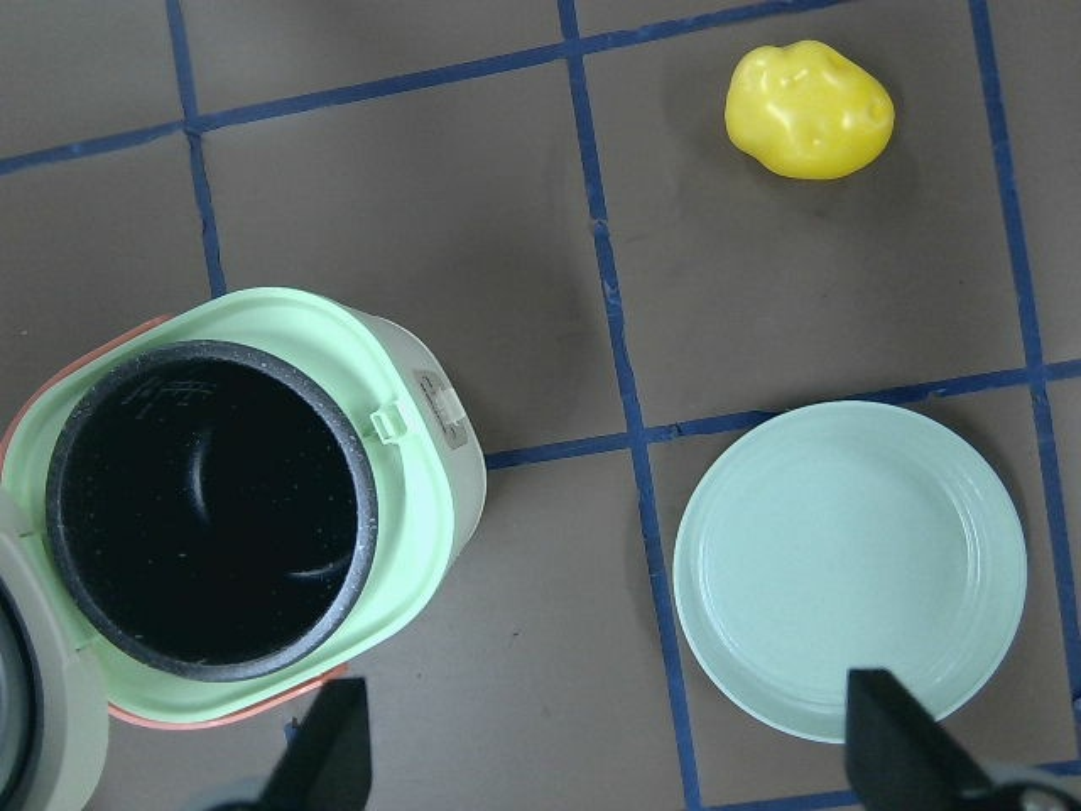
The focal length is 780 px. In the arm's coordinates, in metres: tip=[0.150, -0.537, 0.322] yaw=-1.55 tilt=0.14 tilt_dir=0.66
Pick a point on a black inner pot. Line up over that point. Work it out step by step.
Black inner pot: pixel (211, 506)
Going straight down, the gripper lands at: (610, 506)
Gap right in the picture ~ -0.217 m
Gap up in the picture ~ 0.012 m
Picture right, in the arm's axes = (cos(yaw), sin(yaw)) = (cos(-1.55), sin(-1.55)) = (0.021, -1.000)
Picture up, in the arm's axes = (-sin(yaw), cos(yaw)) = (1.000, 0.021)
Move = gap right * picture right + gap up * picture up = -0.217 * (0.021, -1.000) + 0.012 * (1.000, 0.021) = (0.007, 0.217) m
Target = tip + move = (0.150, -0.537) + (0.007, 0.217) = (0.157, -0.320) m
Distance to move = sqrt(0.007**2 + 0.217**2) = 0.217 m
Already lined up (within 0.02 m)? 0.217 >= 0.02, so no
